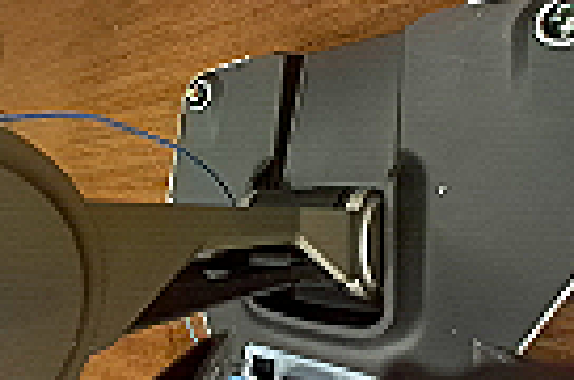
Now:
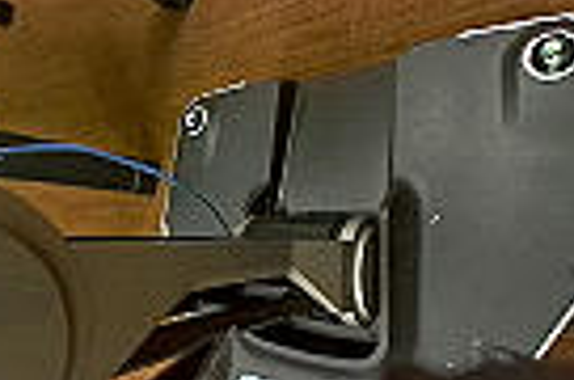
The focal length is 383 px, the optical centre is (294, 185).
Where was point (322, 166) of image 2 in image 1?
[328, 140]
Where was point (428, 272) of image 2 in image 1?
[433, 243]
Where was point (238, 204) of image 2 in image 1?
[243, 179]
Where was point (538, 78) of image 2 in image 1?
[549, 44]
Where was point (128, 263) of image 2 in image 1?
[136, 222]
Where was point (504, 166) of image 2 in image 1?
[512, 137]
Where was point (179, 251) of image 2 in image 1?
[187, 213]
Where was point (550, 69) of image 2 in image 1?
[563, 35]
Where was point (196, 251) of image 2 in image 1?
[202, 214]
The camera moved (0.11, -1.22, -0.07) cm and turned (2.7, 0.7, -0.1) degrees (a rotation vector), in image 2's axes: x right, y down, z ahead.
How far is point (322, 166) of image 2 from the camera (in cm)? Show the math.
In image 1: (328, 140)
Lens distortion: small
With the camera's turn undone = (328, 140) rotated by (-2.7, -0.7, 0.1) degrees = (323, 158)
Shift in y = 158 - 166 = -8 px, too small to triangulate
Depth by eye ≈ 58.7 cm
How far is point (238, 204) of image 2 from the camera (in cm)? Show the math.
In image 1: (243, 179)
Lens distortion: small
With the camera's turn undone = (243, 179) rotated by (-2.7, -0.7, 0.1) degrees = (238, 197)
Shift in y = 197 - 204 = -7 px, too small to triangulate
Depth by eye ≈ 61.2 cm
